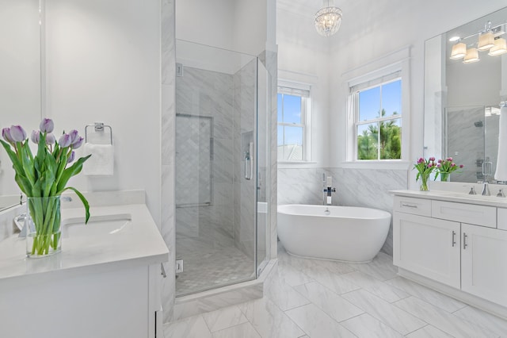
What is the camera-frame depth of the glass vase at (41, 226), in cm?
82.4
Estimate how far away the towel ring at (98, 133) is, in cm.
174.2
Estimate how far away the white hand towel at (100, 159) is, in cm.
166.3
